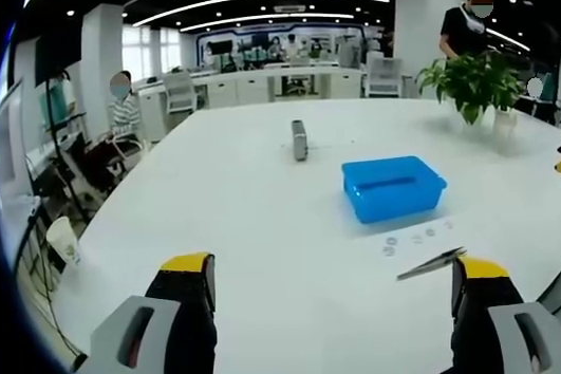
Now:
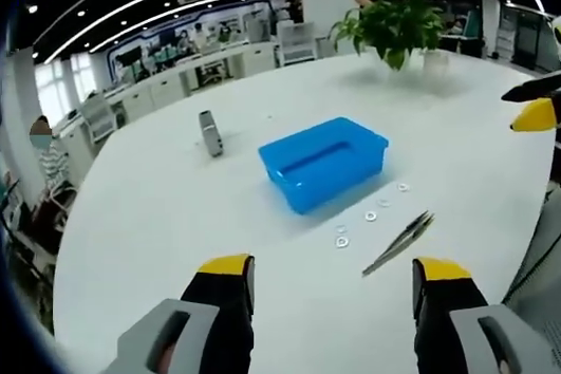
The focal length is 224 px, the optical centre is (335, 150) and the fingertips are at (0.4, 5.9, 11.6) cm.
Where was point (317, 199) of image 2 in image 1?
[380, 216]
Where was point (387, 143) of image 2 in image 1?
[445, 185]
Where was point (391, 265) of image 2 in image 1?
[422, 279]
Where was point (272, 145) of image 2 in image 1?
[353, 164]
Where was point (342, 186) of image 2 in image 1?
[402, 211]
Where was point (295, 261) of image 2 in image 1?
[348, 257]
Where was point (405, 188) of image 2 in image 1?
[450, 225]
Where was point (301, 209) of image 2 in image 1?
[365, 220]
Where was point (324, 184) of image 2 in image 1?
[388, 206]
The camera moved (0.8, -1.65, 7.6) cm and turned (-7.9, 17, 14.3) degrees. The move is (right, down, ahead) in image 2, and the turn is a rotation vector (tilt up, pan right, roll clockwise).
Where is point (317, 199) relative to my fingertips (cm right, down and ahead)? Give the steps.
In image 1: (380, 216)
Lens distortion: too large to triangulate
Depth ≈ 29.2 cm
Right of the camera ≈ -2.5 cm
Down from the camera ≈ 6.4 cm
Offset = (right, down, depth) - fingertips = (-2.5, 6.4, 29.2) - (0.4, 5.9, 11.6) = (-2.9, 0.5, 17.6) cm
Between the fingers? no
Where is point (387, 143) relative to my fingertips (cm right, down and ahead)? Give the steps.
In image 1: (445, 185)
Lens distortion: too large to triangulate
Depth ≈ 33.0 cm
Right of the camera ≈ 7.7 cm
Down from the camera ≈ -1.2 cm
Offset = (right, down, depth) - fingertips = (7.7, -1.2, 33.0) - (0.4, 5.9, 11.6) = (7.3, -7.1, 21.4) cm
Between the fingers? no
